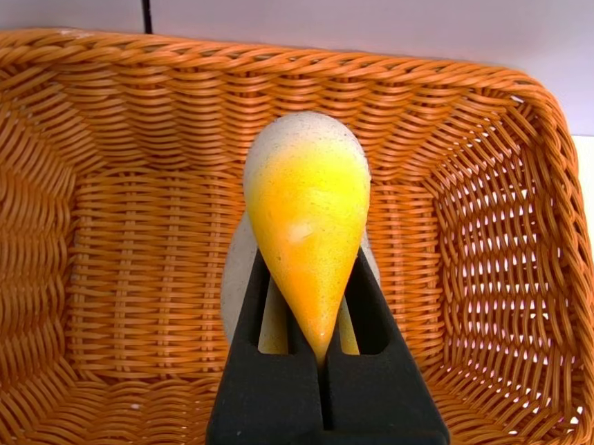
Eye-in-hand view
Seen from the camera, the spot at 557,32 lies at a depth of 22.6 centimeters.
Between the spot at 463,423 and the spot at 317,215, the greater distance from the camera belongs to the spot at 463,423.
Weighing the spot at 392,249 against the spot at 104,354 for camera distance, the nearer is the spot at 104,354.
